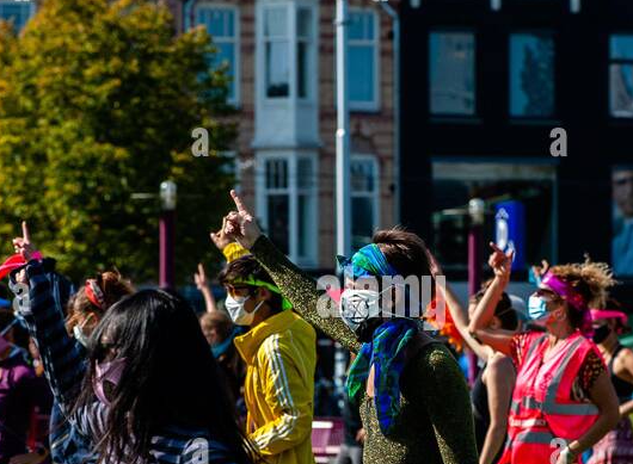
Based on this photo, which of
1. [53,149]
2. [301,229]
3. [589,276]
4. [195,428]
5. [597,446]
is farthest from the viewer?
[301,229]

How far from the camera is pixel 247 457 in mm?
4918

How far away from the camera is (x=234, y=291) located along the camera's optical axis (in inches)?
340

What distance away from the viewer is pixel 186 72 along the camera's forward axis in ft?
134

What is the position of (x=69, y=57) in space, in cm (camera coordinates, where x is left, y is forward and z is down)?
(471, 3990, -332)

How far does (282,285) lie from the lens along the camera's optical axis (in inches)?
285

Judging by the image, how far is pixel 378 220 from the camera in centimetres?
4698

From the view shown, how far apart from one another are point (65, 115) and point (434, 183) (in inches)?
434

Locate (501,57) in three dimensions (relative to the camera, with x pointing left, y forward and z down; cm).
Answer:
(-425, 4778, -401)

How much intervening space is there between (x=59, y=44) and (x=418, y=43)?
10613 mm

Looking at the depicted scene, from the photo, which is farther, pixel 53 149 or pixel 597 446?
pixel 53 149

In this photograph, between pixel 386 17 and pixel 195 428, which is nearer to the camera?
pixel 195 428

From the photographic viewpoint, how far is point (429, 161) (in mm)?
47591

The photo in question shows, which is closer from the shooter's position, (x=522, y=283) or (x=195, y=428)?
(x=195, y=428)

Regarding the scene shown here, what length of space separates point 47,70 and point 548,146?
1319cm

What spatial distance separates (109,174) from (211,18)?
899cm

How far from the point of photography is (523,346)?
11.1m

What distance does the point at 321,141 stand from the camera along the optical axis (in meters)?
47.1

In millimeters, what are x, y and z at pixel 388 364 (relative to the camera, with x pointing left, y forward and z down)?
(-226, 6436, 414)

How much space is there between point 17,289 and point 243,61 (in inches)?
1588

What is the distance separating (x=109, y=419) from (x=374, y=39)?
43.1m

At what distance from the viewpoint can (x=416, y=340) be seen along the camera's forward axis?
254 inches

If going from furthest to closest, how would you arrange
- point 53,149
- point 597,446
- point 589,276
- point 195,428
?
point 53,149
point 597,446
point 589,276
point 195,428
